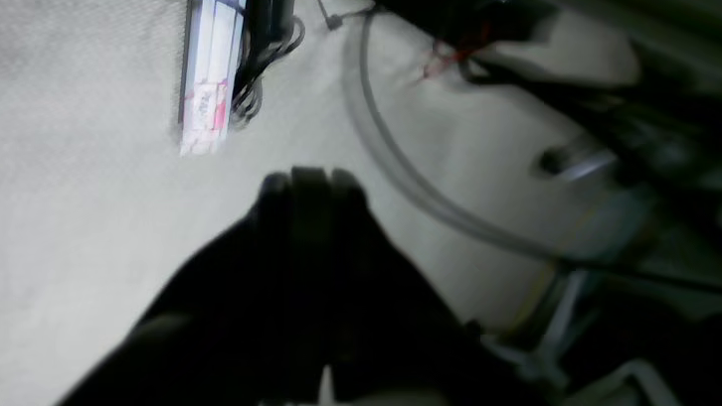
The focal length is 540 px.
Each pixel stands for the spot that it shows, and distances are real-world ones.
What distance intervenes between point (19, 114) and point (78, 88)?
70mm

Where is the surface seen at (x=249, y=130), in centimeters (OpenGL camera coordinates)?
(-15.5, 9.9, -74.2)

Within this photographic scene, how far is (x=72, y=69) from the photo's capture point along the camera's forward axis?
22.77 inches

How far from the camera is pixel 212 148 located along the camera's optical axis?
724mm

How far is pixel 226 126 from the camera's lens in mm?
710

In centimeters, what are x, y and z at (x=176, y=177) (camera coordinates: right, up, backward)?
(-25.2, 3.5, -71.9)

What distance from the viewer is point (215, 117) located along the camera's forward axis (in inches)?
27.41

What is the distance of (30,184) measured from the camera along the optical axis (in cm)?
62.0

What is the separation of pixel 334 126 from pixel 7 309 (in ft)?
1.754

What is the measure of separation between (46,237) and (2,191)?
0.286ft

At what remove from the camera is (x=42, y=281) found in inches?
27.49

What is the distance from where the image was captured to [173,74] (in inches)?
25.19

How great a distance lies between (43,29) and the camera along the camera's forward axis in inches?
21.40

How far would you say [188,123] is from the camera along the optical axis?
68.2 cm

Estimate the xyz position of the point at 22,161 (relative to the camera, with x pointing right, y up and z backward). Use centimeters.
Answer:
(-39.8, 5.0, -60.1)

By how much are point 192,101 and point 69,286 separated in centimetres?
32.5

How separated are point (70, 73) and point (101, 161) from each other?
11.5cm
